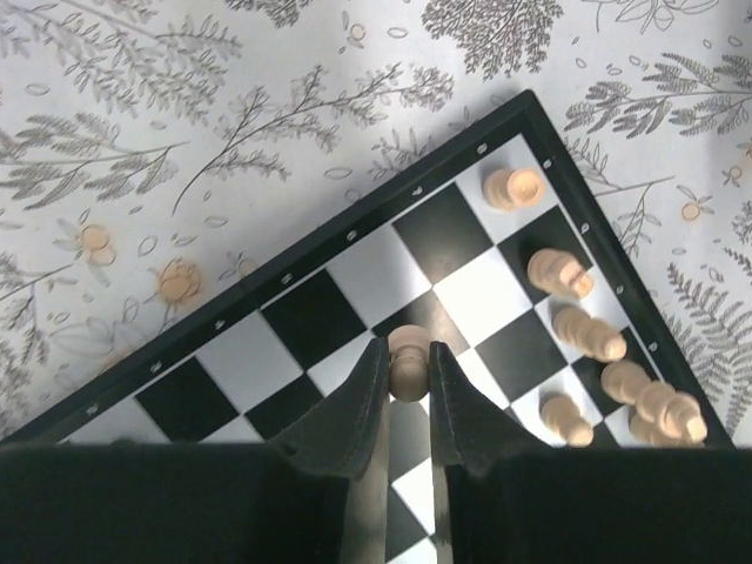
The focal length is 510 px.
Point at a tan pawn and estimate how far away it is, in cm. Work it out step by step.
Position in the image: (512, 187)
Endpoints: (514, 170), (514, 208)
Apparent size = 208 − 170 = 38 px
Actual size ≈ 1.3 cm
Depth = focal length × actual size / apparent size = 510 × 1.3 / 38 = 17.4 cm
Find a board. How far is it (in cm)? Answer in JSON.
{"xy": [416, 259], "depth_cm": 20.9}
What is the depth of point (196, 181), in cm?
21.2
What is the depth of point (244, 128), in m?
0.210
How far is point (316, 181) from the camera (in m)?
0.216
